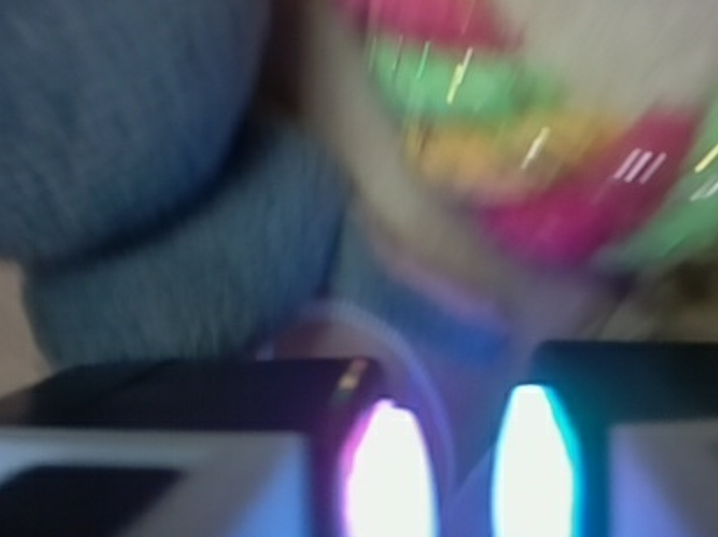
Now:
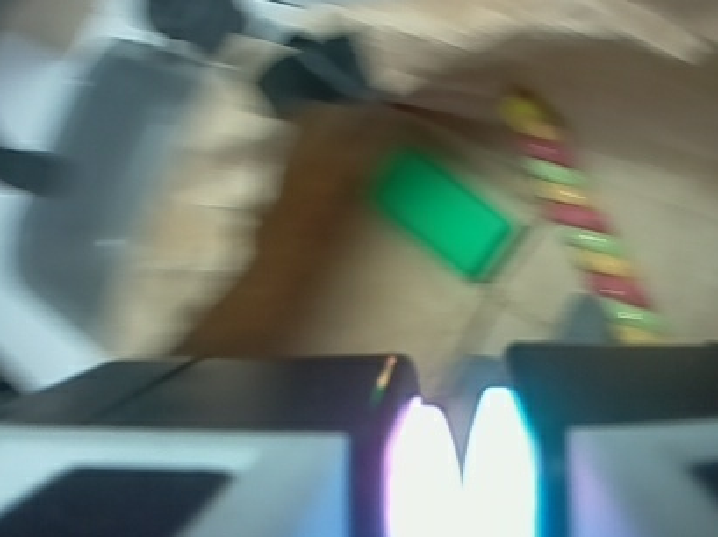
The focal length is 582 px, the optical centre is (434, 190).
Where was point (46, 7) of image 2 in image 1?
out of view
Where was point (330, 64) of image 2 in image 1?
out of view
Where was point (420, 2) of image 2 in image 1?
out of view
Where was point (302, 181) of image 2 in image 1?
out of view
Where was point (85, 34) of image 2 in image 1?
out of view
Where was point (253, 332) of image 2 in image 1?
out of view
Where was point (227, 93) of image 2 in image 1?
out of view
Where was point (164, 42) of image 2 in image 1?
out of view
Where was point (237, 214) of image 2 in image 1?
out of view
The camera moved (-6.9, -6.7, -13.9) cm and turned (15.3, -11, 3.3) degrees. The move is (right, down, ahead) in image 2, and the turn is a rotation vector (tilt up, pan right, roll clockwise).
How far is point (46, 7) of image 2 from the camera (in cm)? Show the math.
In image 1: out of view, so can't triangulate
Depth by eye ≈ 36.7 cm
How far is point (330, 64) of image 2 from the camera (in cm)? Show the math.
In image 1: out of view, so can't triangulate
Depth by eye ≈ 16.5 cm
